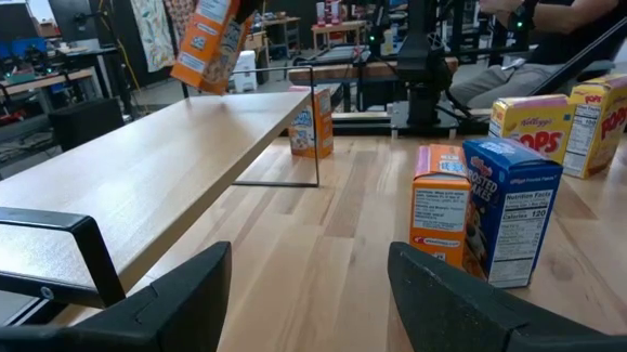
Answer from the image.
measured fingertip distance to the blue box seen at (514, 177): 23.0 centimeters.
